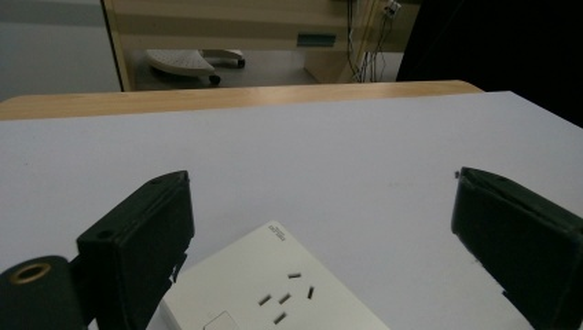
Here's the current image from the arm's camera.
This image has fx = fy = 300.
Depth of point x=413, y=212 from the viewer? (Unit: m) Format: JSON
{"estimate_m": 0.270}
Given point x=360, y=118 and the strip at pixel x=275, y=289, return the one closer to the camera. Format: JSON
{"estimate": "strip at pixel x=275, y=289"}
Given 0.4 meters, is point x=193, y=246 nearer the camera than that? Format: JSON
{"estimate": true}
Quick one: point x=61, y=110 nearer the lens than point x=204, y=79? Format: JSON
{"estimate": true}
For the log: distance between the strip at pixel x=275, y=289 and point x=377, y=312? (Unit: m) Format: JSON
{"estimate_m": 0.073}
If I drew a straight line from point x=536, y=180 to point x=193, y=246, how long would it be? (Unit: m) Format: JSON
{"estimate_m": 0.384}
